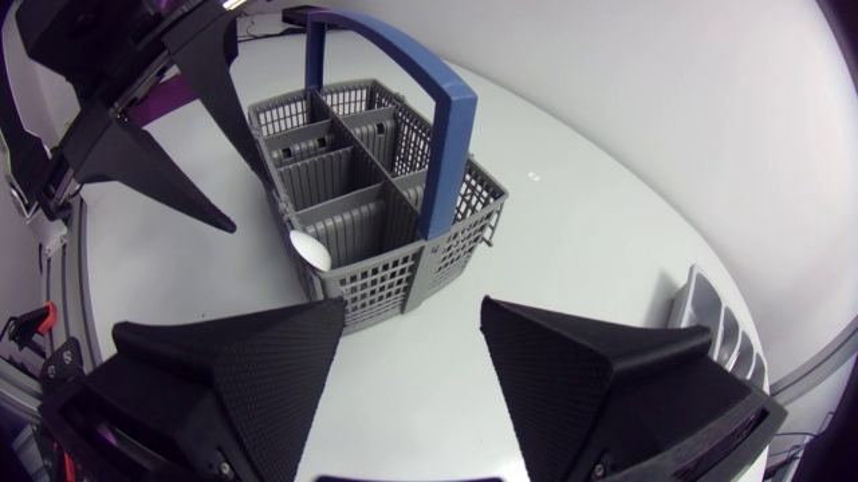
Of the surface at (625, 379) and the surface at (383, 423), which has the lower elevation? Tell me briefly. The surface at (383, 423) is lower.
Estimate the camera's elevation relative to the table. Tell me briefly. It's 26.1 cm up.
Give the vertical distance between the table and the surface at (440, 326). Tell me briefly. Its height is 0.0 cm.
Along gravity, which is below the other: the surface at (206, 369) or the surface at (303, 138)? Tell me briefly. The surface at (303, 138) is lower.
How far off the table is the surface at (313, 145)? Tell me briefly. Its height is 8.9 cm.
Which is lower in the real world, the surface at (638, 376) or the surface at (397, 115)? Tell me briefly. The surface at (397, 115) is lower.
